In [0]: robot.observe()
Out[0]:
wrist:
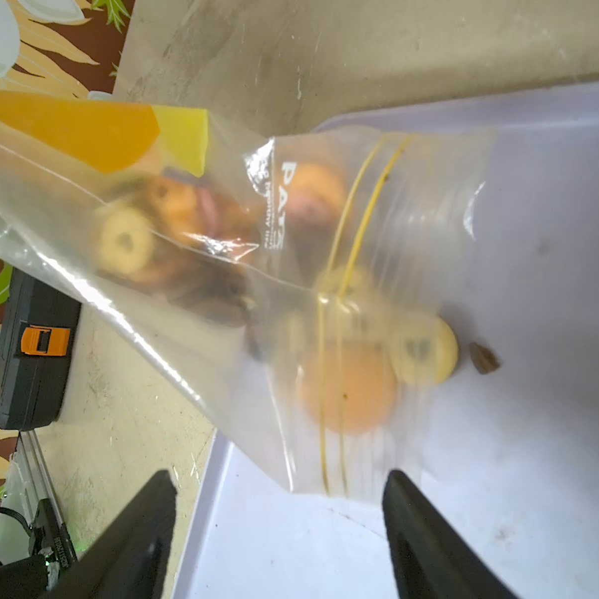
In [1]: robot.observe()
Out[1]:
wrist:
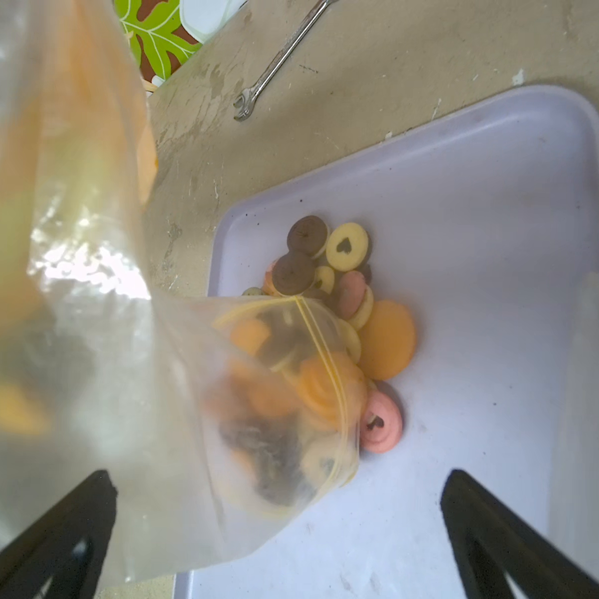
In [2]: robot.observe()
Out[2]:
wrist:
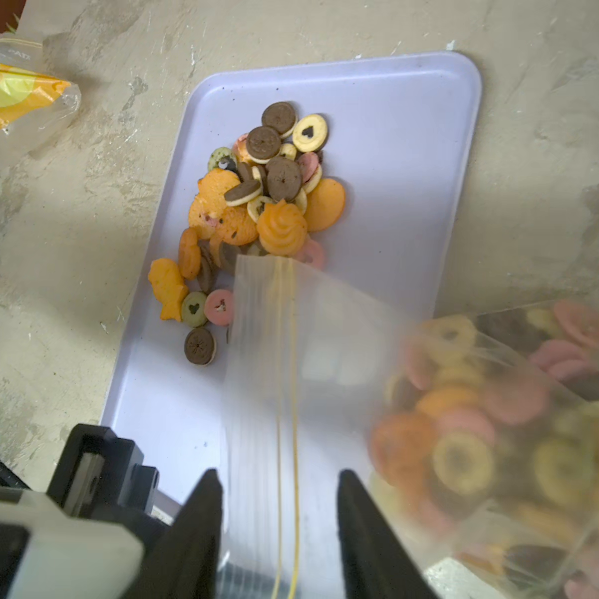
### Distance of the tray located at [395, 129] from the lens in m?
0.262

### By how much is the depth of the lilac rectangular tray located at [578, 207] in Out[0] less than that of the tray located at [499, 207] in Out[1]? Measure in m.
0.045

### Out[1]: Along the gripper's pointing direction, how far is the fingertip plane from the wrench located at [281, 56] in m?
0.319

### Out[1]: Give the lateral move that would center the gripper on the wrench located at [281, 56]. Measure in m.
0.002 right

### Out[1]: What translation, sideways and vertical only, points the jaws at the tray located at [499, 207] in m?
0.111 right, 0.050 up

